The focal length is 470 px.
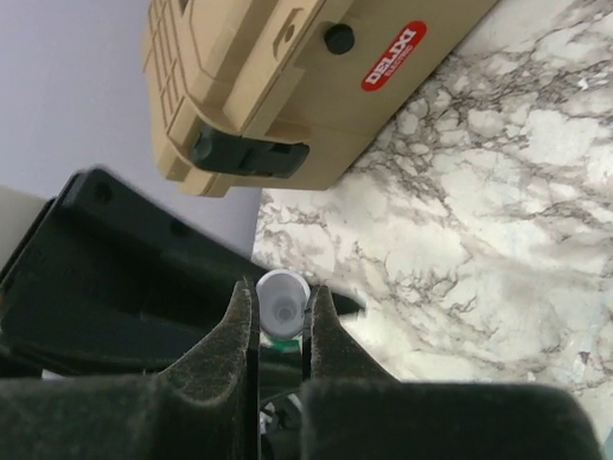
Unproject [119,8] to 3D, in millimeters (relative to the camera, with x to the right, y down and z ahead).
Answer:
(-248, -293, 615)

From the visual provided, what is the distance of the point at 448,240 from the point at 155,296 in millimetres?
306

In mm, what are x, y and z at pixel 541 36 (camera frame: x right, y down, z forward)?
(186, -153, 363)

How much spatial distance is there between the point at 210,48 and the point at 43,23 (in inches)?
13.80

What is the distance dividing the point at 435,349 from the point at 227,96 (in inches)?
11.70

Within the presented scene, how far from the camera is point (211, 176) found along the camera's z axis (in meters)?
0.441

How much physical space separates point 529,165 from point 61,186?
0.577 metres

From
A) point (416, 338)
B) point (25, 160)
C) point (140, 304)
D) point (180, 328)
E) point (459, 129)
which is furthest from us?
point (25, 160)

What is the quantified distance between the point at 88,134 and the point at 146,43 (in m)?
0.180

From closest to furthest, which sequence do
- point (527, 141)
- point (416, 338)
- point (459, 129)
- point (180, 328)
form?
point (180, 328) < point (527, 141) < point (459, 129) < point (416, 338)

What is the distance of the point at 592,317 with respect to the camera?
32.1 centimetres

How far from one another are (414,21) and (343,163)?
0.185m

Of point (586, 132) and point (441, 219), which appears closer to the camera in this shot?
point (586, 132)

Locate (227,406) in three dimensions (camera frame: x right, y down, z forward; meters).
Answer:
(-0.010, 0.022, 0.059)

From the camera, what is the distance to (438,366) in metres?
0.433

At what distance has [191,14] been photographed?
0.401 m

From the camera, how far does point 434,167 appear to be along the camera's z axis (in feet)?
1.471

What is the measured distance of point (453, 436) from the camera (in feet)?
0.099

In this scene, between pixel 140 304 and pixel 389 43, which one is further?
pixel 389 43

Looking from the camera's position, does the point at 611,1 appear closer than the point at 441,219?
Yes

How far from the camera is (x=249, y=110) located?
381 mm

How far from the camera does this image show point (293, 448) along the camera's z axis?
56.1 cm

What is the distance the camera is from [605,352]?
1.026 feet
